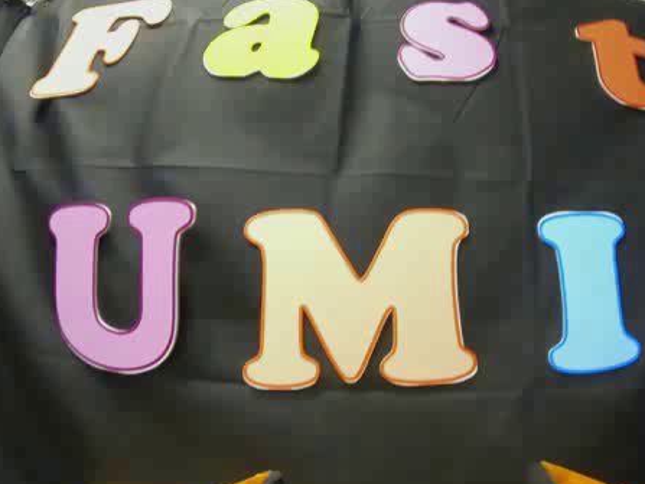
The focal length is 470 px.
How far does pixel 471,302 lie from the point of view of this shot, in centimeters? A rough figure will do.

63

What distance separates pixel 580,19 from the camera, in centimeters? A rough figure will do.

69

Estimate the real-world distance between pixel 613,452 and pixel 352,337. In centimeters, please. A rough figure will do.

48

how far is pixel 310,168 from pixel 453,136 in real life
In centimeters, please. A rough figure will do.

23

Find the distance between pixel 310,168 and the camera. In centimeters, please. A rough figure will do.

69

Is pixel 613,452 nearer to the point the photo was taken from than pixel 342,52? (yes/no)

Yes.

